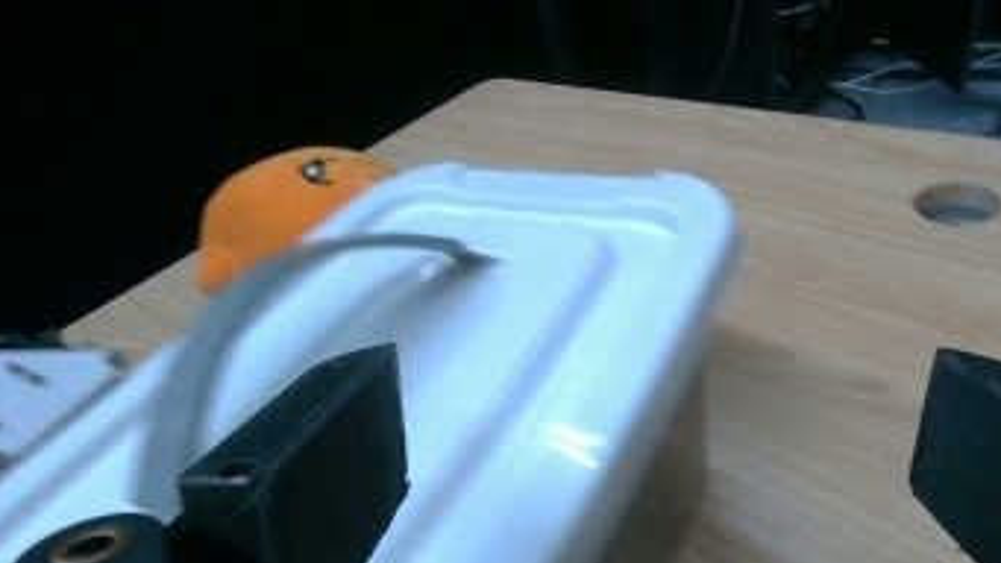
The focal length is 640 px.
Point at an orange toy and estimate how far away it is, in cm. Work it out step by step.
Location: (292, 189)
Edge pixels: (201, 247), (357, 153)
Span in the image = sqrt((357 - 201)**2 + (247 - 153)**2) = 182 px
Actual span ~ 12.0 cm
Distance = focal length * actual span / span in the image = 640 * 12.0 / 182 = 42.2 cm
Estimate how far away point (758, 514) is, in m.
0.271
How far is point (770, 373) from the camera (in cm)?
32.7
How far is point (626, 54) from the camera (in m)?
1.622
